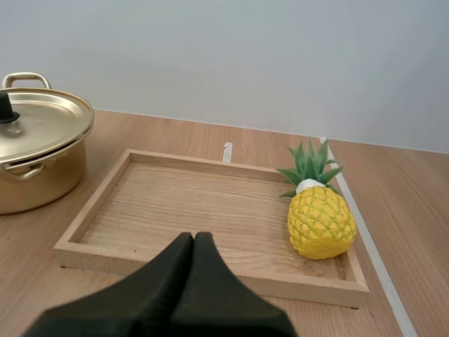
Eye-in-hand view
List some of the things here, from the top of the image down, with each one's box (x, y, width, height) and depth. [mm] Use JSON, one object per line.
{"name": "gold metal pot", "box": [0, 72, 93, 142], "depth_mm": 274}
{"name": "yellow toy pineapple", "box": [278, 141, 79, 118], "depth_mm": 226}
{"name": "wooden tray", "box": [55, 150, 313, 158], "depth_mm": 299}

